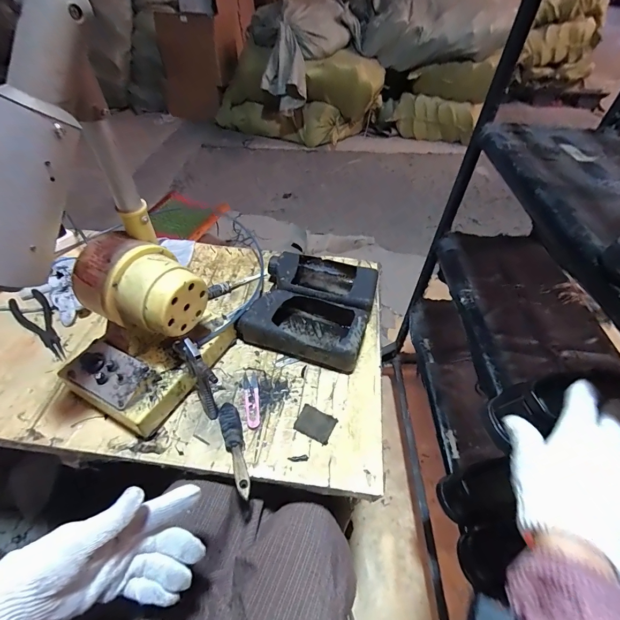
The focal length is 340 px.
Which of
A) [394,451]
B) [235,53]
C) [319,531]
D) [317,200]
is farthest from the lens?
[235,53]

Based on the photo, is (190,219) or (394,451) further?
(190,219)

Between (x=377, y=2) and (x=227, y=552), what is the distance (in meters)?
2.86

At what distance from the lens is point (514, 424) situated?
35.9cm

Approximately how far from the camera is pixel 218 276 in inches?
29.73

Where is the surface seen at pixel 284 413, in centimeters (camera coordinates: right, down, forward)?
(-4.0, 16.2, 53.3)

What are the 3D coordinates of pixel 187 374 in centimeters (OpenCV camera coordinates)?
(-18.8, 9.9, 52.2)

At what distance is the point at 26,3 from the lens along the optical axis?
0.27 m

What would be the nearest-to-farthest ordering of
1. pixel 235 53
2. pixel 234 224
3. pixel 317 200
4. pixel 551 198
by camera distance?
pixel 551 198, pixel 234 224, pixel 317 200, pixel 235 53

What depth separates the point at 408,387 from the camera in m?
1.11

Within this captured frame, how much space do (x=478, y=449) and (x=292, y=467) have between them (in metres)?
0.40

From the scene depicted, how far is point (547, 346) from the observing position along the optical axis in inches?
21.85

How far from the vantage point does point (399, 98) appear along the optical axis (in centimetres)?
244.4

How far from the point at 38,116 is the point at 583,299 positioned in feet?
2.65

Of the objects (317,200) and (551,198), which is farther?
(317,200)

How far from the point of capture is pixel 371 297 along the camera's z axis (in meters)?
0.64

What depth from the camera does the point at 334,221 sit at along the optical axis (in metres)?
2.04

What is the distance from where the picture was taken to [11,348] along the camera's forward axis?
61.9cm

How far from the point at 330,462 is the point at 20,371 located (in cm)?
53.8

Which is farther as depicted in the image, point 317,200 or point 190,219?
point 317,200

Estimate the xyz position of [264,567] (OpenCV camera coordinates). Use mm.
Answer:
(-56, 317, 420)

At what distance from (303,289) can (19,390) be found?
0.50 meters

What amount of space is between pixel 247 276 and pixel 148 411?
14.33 inches
